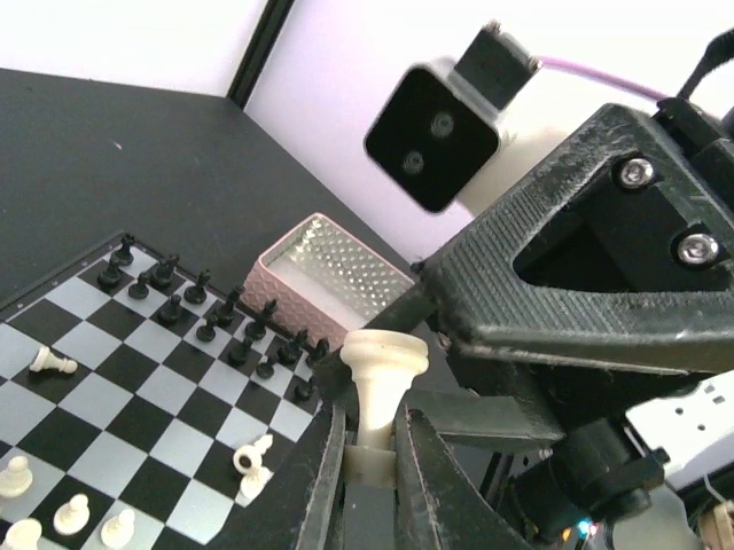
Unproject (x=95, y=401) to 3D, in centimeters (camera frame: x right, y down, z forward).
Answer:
(-17.7, 8.0, 28.8)

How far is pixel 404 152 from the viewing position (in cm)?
16.5

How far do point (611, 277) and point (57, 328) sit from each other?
342 millimetres

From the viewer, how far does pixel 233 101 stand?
85.5 cm

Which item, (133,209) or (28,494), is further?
(133,209)

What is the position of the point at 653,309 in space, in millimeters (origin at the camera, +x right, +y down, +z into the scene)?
(52, 6, 81)

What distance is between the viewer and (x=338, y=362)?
10.2 cm

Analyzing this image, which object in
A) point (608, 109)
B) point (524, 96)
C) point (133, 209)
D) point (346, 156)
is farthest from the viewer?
point (346, 156)

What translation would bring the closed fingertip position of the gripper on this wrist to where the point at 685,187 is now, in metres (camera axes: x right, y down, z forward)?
(0.070, -0.053, 0.003)

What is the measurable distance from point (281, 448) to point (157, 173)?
0.370 metres

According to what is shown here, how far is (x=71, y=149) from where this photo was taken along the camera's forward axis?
1.572 feet

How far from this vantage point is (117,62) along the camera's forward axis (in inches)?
25.58

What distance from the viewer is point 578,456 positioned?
38.7cm

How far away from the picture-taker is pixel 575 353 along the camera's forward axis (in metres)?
0.077

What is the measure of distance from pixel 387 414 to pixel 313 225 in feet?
1.679

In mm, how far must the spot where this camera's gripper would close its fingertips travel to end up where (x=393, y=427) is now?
8

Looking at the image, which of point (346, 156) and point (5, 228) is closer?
point (5, 228)

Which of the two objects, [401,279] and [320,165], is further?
[320,165]

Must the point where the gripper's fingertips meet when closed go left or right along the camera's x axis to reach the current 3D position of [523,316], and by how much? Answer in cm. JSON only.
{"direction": "right", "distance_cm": 2.4}

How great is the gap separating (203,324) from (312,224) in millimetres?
239

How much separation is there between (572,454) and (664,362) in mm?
359

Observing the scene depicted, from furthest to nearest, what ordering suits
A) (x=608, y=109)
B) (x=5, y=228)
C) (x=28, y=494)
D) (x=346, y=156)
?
(x=346, y=156)
(x=5, y=228)
(x=28, y=494)
(x=608, y=109)

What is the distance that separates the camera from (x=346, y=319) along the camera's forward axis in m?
0.539

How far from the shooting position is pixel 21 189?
400mm

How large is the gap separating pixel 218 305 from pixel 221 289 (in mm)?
43

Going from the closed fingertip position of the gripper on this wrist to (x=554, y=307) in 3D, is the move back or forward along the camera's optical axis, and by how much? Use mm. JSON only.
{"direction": "back", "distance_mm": 20}

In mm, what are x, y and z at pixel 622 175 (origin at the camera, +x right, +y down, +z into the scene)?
(59, -24, 104)
